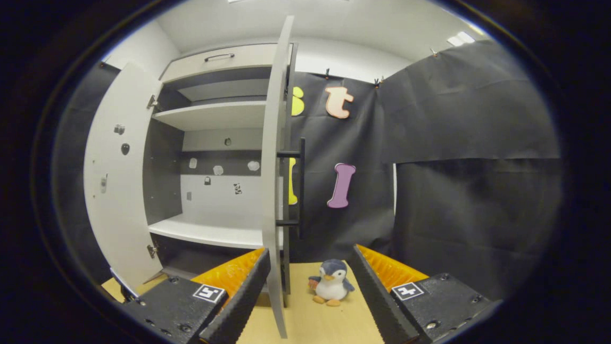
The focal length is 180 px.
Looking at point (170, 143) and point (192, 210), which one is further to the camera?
point (192, 210)

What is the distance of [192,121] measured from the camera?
501 mm

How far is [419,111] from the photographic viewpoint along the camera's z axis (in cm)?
70.3

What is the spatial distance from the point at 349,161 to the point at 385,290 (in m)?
0.976

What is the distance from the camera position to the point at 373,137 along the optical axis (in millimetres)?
1025

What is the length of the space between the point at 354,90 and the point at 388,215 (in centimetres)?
100.2

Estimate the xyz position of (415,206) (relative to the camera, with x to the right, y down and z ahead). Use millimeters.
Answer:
(594, 203, 758)

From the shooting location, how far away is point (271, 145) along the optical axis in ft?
0.605

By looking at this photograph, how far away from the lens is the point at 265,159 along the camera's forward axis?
0.604 ft

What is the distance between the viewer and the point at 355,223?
3.293 ft

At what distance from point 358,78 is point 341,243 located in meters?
1.411

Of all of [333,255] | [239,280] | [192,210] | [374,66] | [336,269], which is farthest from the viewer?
[374,66]

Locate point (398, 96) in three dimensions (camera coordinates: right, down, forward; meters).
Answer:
(0.571, -0.543, 0.844)

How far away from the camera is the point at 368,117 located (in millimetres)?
1018

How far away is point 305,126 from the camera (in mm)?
983

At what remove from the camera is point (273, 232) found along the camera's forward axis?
0.183m

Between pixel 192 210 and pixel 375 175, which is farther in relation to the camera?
pixel 375 175

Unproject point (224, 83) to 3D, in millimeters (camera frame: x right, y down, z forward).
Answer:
(-311, -396, 524)

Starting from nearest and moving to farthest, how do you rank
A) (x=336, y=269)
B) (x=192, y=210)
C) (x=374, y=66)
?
1. (x=336, y=269)
2. (x=192, y=210)
3. (x=374, y=66)

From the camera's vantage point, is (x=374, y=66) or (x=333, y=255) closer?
(x=333, y=255)

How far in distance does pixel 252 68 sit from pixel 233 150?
379mm

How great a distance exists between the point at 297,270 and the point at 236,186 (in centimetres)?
57.8

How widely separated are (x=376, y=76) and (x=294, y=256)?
5.788ft
